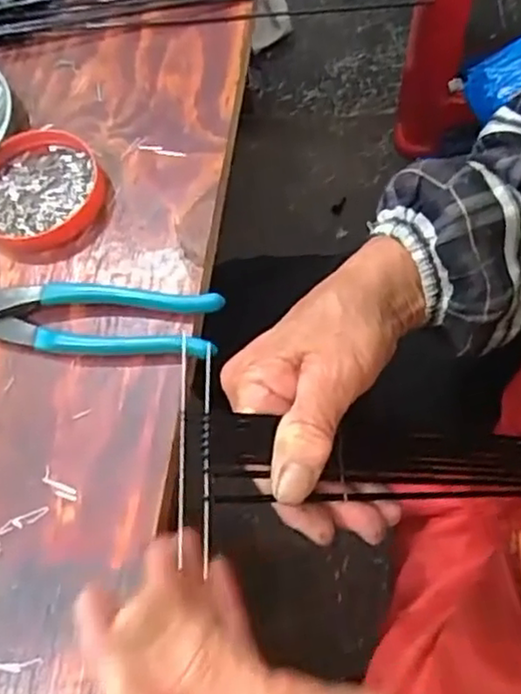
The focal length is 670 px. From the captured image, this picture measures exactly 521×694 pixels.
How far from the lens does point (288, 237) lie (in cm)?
127.2

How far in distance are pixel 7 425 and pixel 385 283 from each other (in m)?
0.22

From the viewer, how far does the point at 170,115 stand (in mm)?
450

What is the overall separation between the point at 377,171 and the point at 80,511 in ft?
3.63

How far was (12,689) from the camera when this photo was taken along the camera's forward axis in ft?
1.10

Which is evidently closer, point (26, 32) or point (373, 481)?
point (373, 481)

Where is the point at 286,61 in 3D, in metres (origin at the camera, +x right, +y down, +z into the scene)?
(0.059, -0.641, 1.456)

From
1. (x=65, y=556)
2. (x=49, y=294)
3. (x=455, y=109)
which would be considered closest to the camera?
(x=65, y=556)

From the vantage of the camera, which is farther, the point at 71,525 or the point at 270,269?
the point at 270,269

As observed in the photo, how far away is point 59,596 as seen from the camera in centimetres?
34.7

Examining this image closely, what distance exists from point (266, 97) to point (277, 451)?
4.156ft

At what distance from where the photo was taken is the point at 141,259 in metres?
0.41

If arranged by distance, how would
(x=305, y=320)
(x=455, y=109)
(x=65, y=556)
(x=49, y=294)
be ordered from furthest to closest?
(x=455, y=109), (x=49, y=294), (x=65, y=556), (x=305, y=320)

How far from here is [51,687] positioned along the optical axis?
0.33 m

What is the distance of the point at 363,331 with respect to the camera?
30.6 cm

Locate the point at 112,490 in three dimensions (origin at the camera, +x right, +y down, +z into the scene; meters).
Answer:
(-0.075, 0.073, 0.362)

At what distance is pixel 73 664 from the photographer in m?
0.34

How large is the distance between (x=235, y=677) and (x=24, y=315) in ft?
0.82

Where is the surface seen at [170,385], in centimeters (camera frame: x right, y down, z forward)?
(-4.8, 2.0, 37.5)

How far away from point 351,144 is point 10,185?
3.390 ft

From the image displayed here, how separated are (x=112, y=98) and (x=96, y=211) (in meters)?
0.10

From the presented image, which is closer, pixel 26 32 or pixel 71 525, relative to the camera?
pixel 71 525

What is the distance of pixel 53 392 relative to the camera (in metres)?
0.39
